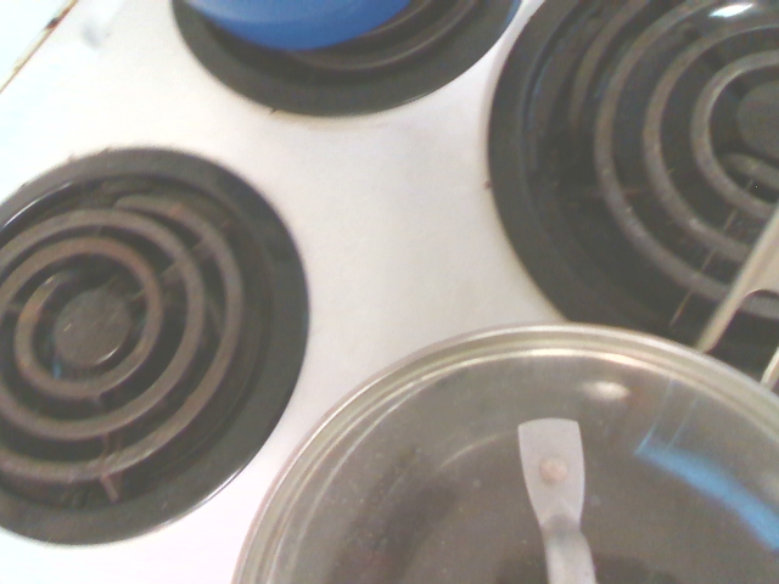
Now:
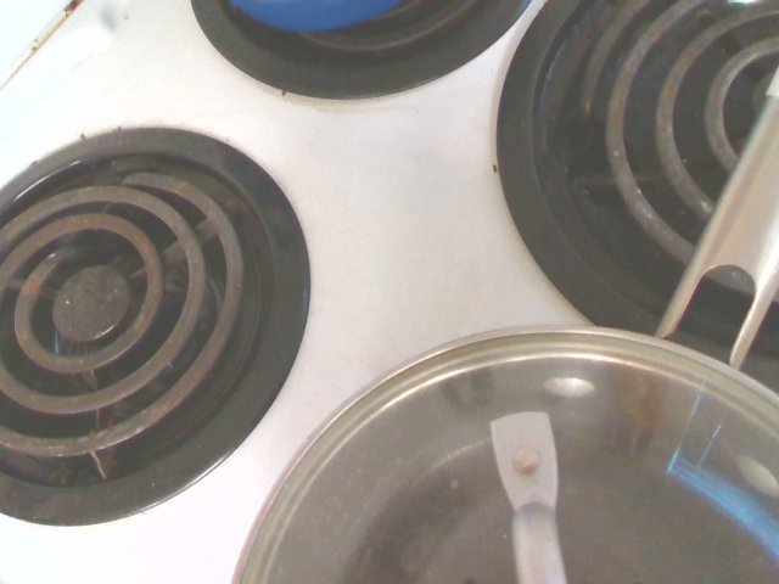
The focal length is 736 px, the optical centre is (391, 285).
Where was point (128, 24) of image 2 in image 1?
[110, 42]
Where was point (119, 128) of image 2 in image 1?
[108, 149]
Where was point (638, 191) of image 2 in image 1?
[629, 209]
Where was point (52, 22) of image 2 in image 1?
[34, 40]
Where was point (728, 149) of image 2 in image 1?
[714, 165]
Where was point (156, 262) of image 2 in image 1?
[155, 285]
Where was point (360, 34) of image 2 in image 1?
[349, 51]
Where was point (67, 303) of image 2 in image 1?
[68, 328]
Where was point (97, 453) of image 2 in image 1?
[108, 476]
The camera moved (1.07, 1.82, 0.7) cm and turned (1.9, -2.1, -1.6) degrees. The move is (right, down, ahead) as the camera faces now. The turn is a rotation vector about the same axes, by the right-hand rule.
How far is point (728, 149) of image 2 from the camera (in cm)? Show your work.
In image 1: (714, 165)
Lens distortion: small
Corrected for the turn = (714, 165) rotated by (-1.9, 2.1, 1.6) degrees = (748, 198)
Parallax in y = 198 − 149 = 49 px
Pixels from centre = 198 − 285 = -87 px
Depth = (focal length × move down − pixels from centre × move ahead) / parallax = (736 × 1.82 − (-87) × 0.7) / 49 = (1339.52 − (-60.9)) / 49 = 1400.42 / 49 = 28.6 cm
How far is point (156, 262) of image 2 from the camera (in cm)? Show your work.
In image 1: (155, 285)
Lens distortion: small
Corrected for the turn = (155, 285) rotated by (-1.9, 2.1, 1.6) degrees = (184, 303)
Parallax in y = 303 − 262 = 41 px
Pixels from centre = 303 − 285 = 18 px
Depth = (focal length × move down − pixels from centre × move ahead) / parallax = (736 × 1.82 − 18 × 0.7) / 41 = (1339.52 − 12.6) / 41 = 1326.92 / 41 = 32.4 cm
